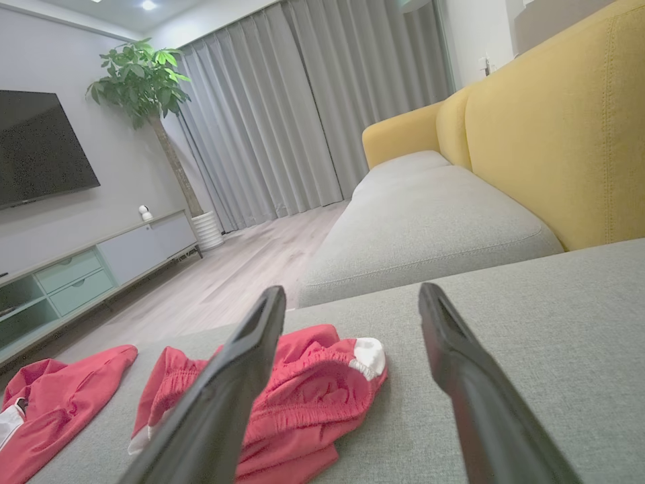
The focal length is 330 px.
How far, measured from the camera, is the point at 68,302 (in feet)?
6.694

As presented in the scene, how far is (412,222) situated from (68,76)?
3243 mm

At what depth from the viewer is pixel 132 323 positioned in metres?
2.014

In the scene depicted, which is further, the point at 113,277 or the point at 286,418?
the point at 113,277

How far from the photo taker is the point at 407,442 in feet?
0.720

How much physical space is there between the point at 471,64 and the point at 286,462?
9.274 feet

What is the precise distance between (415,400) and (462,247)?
44.3 cm

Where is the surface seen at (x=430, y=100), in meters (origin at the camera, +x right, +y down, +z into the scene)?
(1.113, -1.454, 3.446)

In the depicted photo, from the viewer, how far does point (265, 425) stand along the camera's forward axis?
22.4 cm

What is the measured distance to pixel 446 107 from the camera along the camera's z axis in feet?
6.311

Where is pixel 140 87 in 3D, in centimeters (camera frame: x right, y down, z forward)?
(-161.4, -136.5, 314.3)

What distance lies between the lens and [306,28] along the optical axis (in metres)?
3.504

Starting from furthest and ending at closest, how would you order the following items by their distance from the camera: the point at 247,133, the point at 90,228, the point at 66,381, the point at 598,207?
the point at 247,133
the point at 90,228
the point at 598,207
the point at 66,381

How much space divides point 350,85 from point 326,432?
3.795m

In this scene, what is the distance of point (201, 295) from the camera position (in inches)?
83.66

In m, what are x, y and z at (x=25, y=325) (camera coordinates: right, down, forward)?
(-1.640, 0.462, 1.865)

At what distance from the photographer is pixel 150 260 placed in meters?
2.668

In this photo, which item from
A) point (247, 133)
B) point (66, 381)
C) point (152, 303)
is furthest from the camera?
point (247, 133)

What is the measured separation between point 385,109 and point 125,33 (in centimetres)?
264.7

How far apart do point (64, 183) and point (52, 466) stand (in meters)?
2.740

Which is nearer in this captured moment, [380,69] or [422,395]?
[422,395]

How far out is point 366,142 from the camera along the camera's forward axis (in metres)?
2.876

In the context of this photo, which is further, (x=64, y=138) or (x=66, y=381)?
(x=64, y=138)
